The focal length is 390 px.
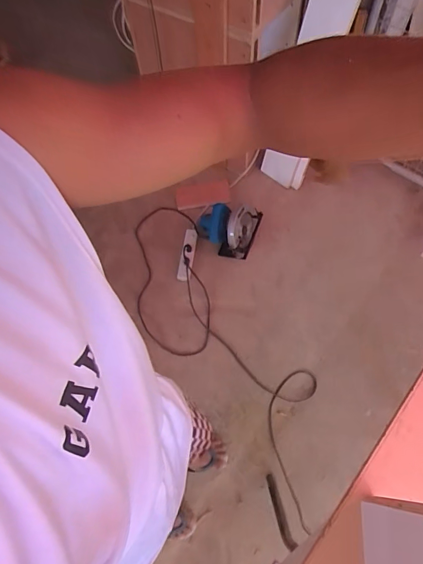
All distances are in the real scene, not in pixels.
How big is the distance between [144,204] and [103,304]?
1574 millimetres

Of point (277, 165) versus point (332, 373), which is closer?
point (332, 373)

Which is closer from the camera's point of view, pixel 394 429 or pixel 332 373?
pixel 394 429

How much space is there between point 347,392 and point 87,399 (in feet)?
4.621

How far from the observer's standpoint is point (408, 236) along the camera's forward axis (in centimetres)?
173.4

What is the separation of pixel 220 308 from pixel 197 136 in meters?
1.327

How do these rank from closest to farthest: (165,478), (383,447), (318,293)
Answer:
1. (165,478)
2. (383,447)
3. (318,293)

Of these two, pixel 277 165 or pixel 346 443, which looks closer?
pixel 346 443

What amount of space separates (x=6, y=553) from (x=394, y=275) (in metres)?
1.721

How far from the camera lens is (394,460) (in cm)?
62.4

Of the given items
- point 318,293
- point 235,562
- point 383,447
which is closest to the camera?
point 383,447

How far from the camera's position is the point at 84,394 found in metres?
0.279

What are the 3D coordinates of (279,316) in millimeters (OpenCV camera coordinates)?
(289, 147, 1636)

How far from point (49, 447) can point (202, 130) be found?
0.772ft

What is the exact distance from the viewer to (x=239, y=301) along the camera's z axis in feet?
5.434

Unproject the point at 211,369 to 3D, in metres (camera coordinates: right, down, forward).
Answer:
(-0.001, 0.342, 1.505)

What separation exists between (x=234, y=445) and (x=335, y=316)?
0.664m

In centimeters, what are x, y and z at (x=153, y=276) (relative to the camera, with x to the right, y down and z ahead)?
(-25.2, -2.4, 167.3)

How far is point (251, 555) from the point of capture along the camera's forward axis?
4.266ft

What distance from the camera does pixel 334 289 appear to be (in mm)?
1676

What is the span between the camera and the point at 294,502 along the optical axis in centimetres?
133.8

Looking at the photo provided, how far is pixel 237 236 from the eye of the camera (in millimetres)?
1596

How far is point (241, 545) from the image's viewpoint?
51.83 inches
